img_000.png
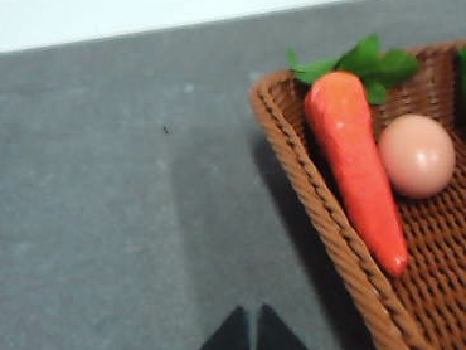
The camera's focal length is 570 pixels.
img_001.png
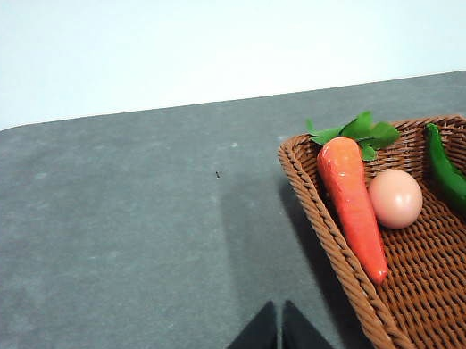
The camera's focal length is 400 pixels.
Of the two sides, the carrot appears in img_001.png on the right.
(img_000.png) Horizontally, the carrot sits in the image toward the right.
